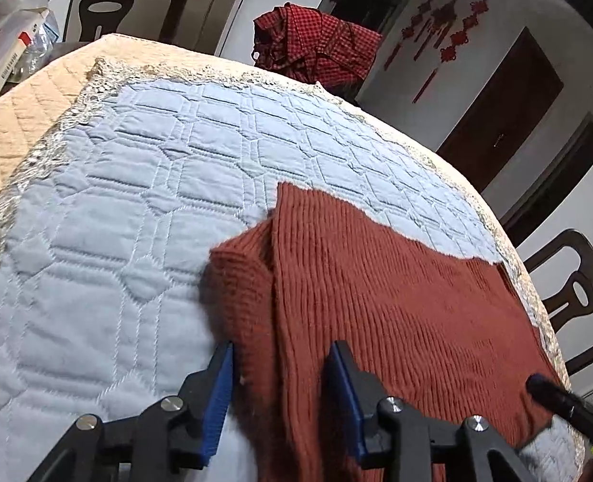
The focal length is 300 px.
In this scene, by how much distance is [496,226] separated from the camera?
494 mm

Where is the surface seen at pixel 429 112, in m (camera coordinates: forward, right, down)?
(2.270, 1.187, -1.173)

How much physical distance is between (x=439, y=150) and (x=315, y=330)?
2.600 m

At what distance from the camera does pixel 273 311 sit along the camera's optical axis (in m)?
0.127

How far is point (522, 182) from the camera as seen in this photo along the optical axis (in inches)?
89.46

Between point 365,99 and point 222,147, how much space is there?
11.331ft

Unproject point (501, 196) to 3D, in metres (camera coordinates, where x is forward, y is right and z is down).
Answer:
(2.498, 2.131, -0.518)

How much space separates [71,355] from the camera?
0.085 metres

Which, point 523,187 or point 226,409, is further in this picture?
point 523,187

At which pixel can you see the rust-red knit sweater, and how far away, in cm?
[380,306], 15.5 cm

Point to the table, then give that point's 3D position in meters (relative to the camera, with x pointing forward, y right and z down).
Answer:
(103, 210), at (0.138, -0.106, -0.019)

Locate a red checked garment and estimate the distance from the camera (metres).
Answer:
[316, 45], 0.910 metres

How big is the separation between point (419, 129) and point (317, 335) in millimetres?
2728

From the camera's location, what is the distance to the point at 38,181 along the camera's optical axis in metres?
0.127

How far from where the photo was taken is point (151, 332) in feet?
0.361

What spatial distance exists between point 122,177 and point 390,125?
117.01 inches

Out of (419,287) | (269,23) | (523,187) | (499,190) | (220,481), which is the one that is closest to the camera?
(220,481)

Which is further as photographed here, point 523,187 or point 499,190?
point 499,190

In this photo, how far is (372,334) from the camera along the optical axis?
138mm

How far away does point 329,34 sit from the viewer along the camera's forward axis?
89.4 cm
